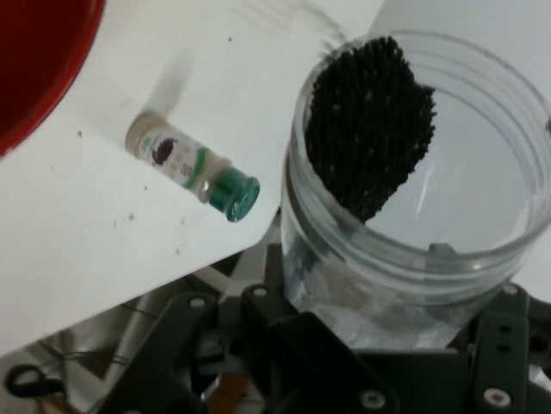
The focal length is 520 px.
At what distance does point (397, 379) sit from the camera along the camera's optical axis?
10.8cm

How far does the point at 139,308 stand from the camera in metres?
1.399

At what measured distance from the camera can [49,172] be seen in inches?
13.46

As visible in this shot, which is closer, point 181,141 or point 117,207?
point 181,141

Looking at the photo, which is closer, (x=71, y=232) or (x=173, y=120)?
(x=71, y=232)

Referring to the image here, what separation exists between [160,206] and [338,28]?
33.1 cm

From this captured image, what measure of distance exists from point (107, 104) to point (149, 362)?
278mm

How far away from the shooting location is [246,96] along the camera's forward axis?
53.0 cm

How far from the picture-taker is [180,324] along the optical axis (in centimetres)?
12.8

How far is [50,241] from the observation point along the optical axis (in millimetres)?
379

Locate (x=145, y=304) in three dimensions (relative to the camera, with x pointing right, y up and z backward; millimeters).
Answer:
(-346, -262, -1393)

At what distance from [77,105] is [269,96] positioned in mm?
279

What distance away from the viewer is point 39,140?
0.320m

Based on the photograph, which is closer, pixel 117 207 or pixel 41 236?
pixel 41 236

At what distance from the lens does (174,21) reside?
370mm

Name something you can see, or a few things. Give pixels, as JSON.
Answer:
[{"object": "jar", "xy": [412, 198]}]

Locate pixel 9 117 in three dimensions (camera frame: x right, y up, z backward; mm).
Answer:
(-111, 37, -220)

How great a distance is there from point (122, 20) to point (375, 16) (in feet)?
1.691
